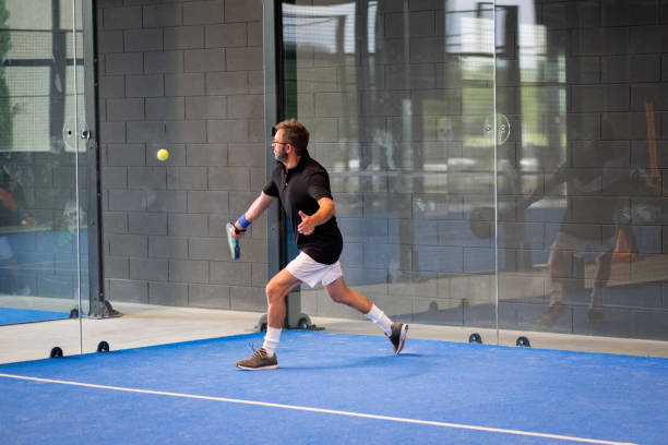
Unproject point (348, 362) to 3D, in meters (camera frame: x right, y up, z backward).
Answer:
(0.09, -0.84, -10.23)

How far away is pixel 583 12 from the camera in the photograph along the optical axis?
10492mm

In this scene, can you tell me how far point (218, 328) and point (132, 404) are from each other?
442 centimetres

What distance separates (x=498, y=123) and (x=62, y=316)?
10.0 feet

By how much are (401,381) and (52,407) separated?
6.40 feet

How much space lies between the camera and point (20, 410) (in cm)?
818

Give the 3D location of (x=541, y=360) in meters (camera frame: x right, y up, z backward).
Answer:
(1.23, -0.82, -10.16)

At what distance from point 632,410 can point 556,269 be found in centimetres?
318

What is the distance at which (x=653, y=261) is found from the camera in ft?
34.2

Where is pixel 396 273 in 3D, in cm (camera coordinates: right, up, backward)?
(44, -36, -1201)

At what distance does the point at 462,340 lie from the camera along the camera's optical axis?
11.5 meters

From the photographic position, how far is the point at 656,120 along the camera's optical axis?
10.2 meters

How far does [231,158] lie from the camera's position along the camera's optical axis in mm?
14019

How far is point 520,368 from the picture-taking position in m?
9.76

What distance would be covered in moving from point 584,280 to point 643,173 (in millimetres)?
910

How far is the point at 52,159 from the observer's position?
11.2 meters

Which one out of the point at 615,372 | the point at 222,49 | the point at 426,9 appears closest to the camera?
the point at 615,372

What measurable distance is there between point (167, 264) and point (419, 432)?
7527mm

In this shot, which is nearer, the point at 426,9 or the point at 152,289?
the point at 426,9

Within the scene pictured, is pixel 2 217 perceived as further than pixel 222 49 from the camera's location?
No

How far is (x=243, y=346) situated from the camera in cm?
1131

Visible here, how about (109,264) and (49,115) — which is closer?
(49,115)

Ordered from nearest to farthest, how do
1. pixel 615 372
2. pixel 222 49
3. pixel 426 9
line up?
pixel 615 372 → pixel 426 9 → pixel 222 49
